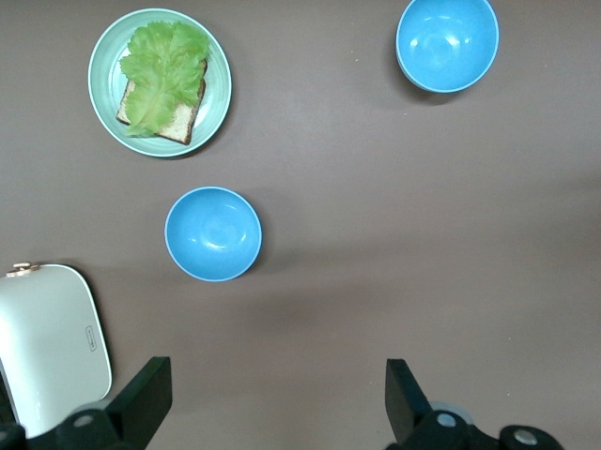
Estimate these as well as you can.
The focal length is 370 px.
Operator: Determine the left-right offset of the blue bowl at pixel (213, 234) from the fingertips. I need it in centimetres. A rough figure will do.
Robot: Left: 13 centimetres
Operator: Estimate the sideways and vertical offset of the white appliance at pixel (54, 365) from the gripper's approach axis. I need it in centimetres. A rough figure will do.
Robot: Left: 31 centimetres, then down: 14 centimetres
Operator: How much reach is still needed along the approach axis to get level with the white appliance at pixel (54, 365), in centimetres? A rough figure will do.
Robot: About 29 centimetres
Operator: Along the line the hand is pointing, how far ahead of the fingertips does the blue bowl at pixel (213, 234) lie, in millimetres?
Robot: About 387 millimetres
